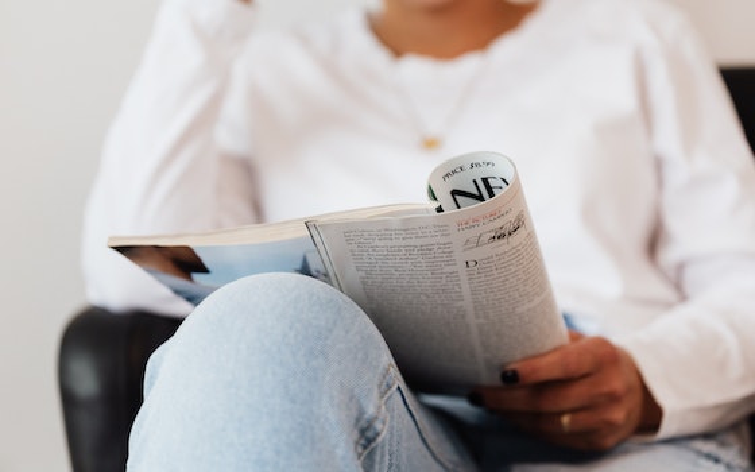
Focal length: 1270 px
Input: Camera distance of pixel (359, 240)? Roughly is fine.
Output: about 920 millimetres
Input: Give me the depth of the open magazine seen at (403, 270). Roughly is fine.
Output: about 929 millimetres
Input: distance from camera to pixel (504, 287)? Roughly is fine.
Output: about 936 millimetres
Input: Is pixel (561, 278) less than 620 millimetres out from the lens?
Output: nope
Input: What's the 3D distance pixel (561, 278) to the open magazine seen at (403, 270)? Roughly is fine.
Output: about 400 millimetres
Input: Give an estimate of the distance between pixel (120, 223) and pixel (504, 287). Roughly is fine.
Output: about 525 millimetres
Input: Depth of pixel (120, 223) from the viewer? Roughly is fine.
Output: about 1316 millimetres
